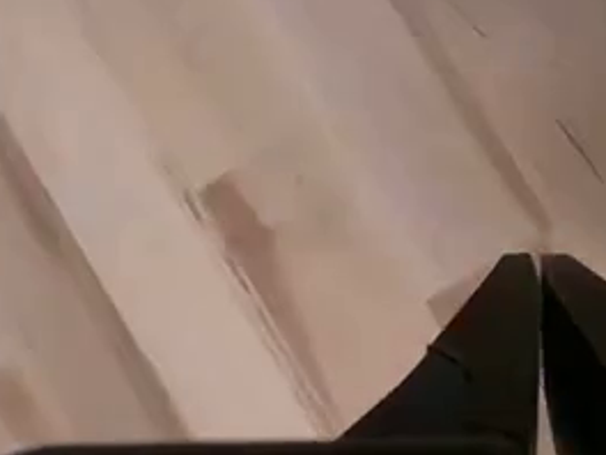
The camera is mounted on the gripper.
Operator: Estimate how far from the lens the surface at (79, 35) is. Give it in centimeters. Use a full sentence.
Robot: The camera is separated from the surface at (79, 35) by 24.6 centimetres.
Operator: How far does the surface at (221, 214) sit from the surface at (79, 35) (centimeters)? Use a full sentence.
Robot: The surface at (221, 214) lies at a distance from the surface at (79, 35) of about 7.1 centimetres.
Operator: Is the surface at (221, 214) or the surface at (487, 378) the nearer one? Use a full sentence.
Robot: Checking the surface at (221, 214) against the surface at (487, 378), the one with less depth is the surface at (487, 378).
Operator: How do the surface at (395, 336) and the surface at (51, 143) compare, which is closer to the camera? Use a full sentence.
Robot: Of the surface at (51, 143) and the surface at (395, 336), the one nearer the lens is the surface at (395, 336).
Operator: How far does the camera sit from the surface at (223, 230) (centimeters)? Use a full sentence.
Robot: The distance between the lens and the surface at (223, 230) is 23.7 centimetres.
Operator: How far does the camera sit from the surface at (205, 371) (centimeters)? Use a full sentence.
Robot: The surface at (205, 371) appears at a camera distance of 24.7 centimetres.
Operator: how far apart the surface at (205, 371) and the surface at (51, 143)
Give it in centimeters. Use a full sentence.
Robot: As the crow flies, the surface at (205, 371) to the surface at (51, 143) is 8.6 centimetres.
